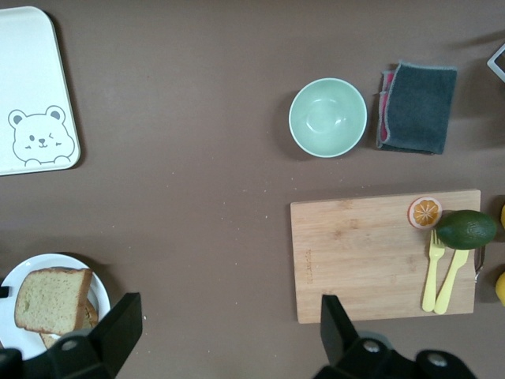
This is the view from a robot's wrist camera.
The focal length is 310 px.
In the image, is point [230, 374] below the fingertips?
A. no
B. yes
B. yes
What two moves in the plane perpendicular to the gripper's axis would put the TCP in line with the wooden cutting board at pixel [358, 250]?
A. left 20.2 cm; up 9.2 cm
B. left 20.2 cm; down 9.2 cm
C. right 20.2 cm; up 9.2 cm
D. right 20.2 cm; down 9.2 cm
D. right 20.2 cm; down 9.2 cm
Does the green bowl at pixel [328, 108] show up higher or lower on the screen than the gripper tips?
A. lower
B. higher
B. higher
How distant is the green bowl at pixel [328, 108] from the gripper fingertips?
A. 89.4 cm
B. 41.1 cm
B. 41.1 cm
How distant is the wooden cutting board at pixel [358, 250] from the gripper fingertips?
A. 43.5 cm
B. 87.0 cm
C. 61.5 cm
A. 43.5 cm
